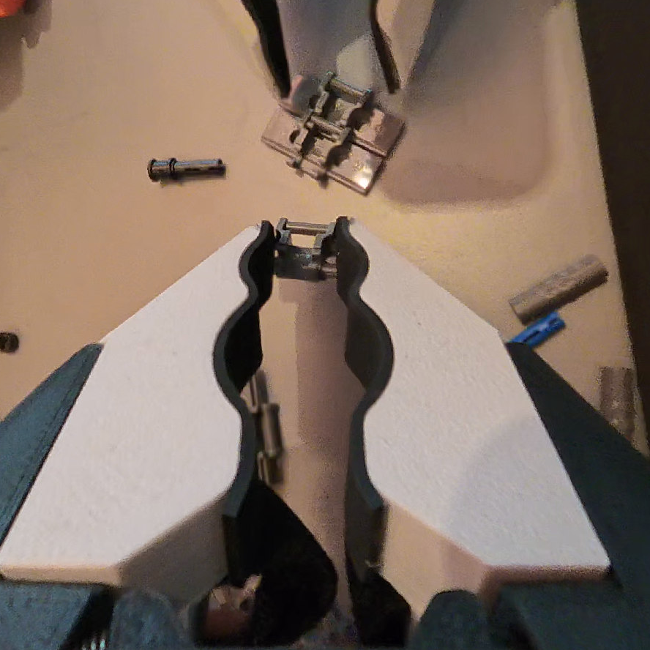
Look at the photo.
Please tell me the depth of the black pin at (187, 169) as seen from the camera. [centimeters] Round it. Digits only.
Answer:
18
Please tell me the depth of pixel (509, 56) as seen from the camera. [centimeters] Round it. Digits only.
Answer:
16
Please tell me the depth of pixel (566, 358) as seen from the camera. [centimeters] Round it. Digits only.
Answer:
16
